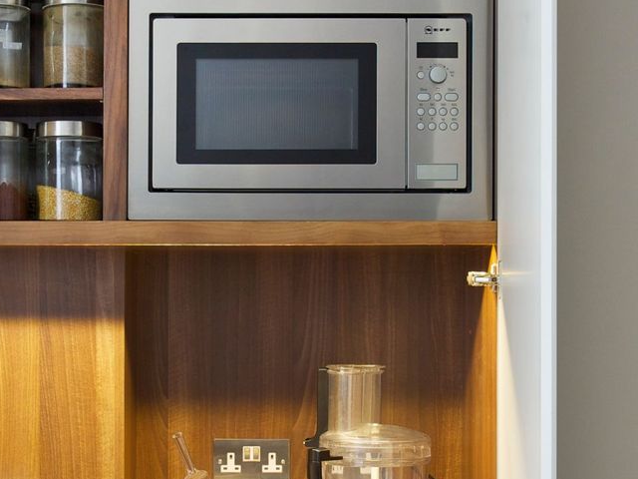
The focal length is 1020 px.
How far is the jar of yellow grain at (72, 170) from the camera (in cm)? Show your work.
Endpoints: (68, 119), (68, 221)
Physical size ~ 16.6 cm
Size in pixels = 221 - 119 = 102 px
Distance from the camera = focal length * physical size / size in pixels = 1020 * 16.6 / 102 = 166.0 cm
